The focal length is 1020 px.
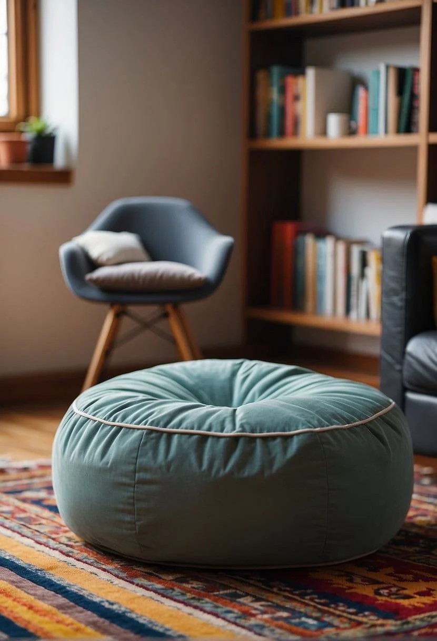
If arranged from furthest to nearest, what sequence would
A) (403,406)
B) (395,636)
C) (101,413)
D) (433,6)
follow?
1. (433,6)
2. (403,406)
3. (101,413)
4. (395,636)

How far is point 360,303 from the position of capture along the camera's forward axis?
4.33 metres

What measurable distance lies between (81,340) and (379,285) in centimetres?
130

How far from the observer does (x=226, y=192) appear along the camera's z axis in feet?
15.8

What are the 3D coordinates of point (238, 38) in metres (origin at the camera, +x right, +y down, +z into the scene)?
(0.09, -1.33, 4.79)

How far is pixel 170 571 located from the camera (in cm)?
213

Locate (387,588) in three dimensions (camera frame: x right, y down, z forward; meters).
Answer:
(0.34, 0.54, 2.05)

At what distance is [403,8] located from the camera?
3910 millimetres

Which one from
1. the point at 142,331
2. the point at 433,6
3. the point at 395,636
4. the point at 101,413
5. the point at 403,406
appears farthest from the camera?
the point at 142,331

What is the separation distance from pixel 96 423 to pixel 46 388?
6.91ft

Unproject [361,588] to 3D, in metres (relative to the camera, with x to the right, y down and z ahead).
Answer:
(0.29, 0.54, 2.04)

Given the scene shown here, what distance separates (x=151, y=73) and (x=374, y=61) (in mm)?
976

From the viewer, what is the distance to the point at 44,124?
423 cm

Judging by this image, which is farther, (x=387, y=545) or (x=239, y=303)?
(x=239, y=303)

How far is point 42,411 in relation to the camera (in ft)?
13.0

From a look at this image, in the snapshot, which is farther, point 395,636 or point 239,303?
point 239,303

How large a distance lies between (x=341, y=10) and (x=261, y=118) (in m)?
0.64

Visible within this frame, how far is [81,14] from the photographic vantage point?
4.23m

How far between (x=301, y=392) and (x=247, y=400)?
5.7 inches

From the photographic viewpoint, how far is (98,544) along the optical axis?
7.46ft

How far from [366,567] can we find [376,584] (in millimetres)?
104

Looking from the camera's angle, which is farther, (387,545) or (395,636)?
(387,545)

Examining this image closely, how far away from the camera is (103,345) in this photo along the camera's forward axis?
12.5ft
